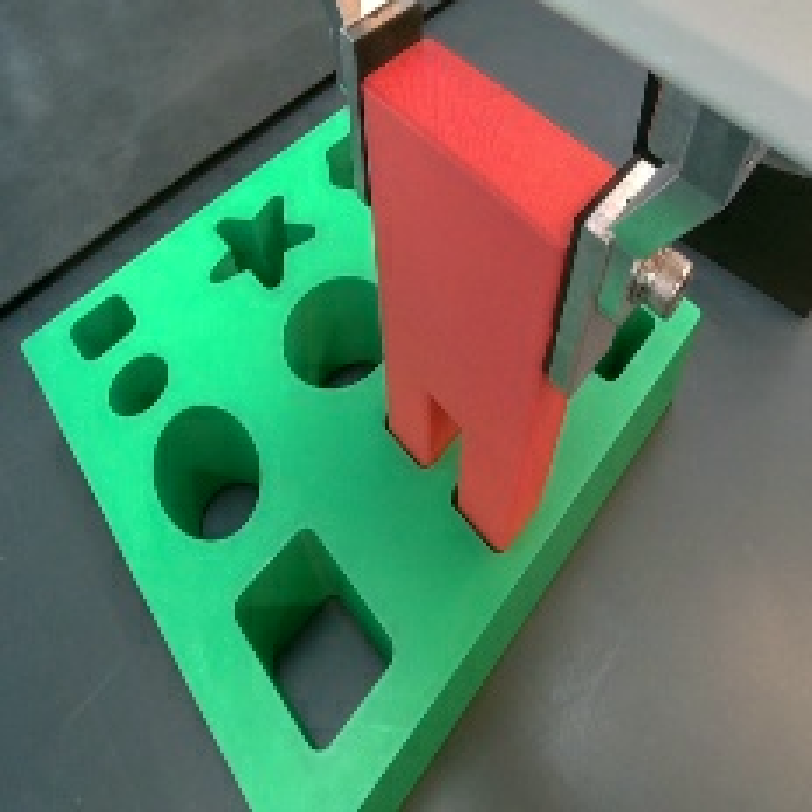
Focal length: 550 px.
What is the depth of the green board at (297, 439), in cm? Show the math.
Physical span ≈ 23.6 cm
Opposite edges: (87, 298), (537, 600)
Span in pixels = √((537 − 87)² + (600 − 298)²) = 542 px
Depth = focal length × physical span ÷ span in pixels = 550 × 23.6 ÷ 542 = 23.9 cm
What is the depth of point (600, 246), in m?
0.105
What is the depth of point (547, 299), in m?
0.120
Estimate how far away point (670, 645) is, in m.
0.226
